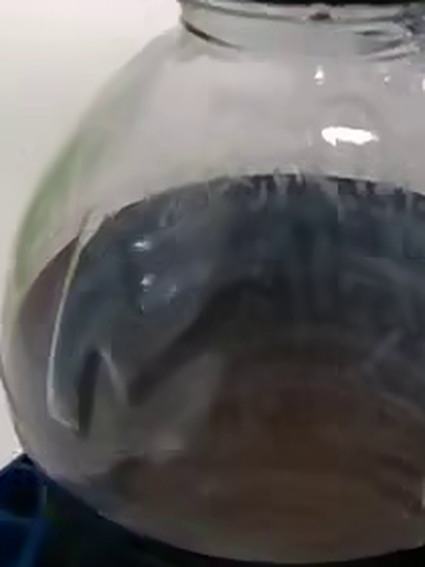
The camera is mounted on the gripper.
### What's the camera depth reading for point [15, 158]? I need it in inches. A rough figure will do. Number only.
15

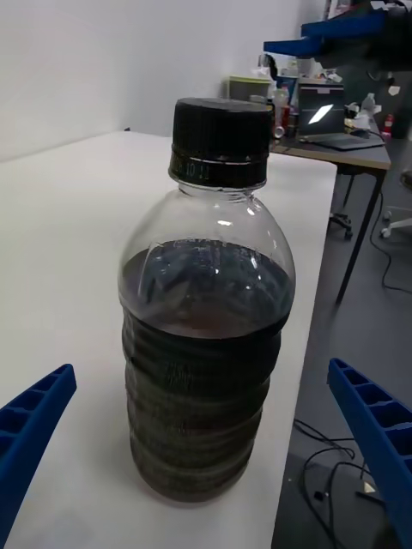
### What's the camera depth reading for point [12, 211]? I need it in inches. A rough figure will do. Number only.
18

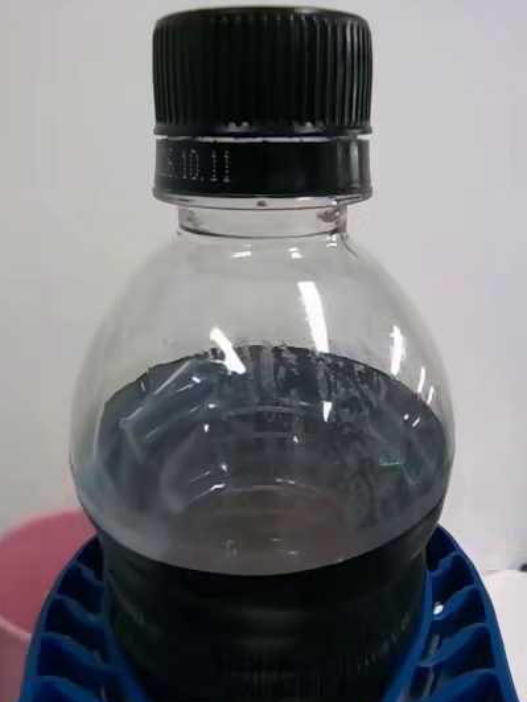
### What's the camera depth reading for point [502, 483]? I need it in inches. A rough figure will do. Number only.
34

